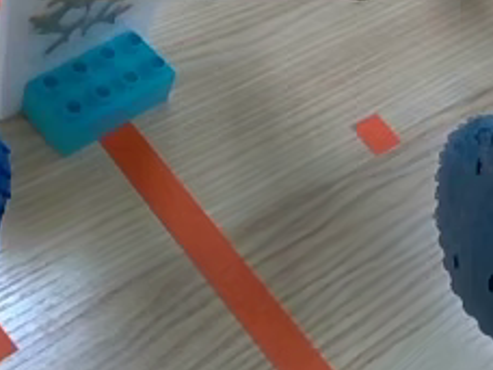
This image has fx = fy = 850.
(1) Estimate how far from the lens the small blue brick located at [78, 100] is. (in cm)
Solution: 37.3cm.
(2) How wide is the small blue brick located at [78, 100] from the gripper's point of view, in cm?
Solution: 3.6cm.
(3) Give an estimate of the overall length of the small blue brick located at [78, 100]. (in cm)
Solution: 6.7cm.
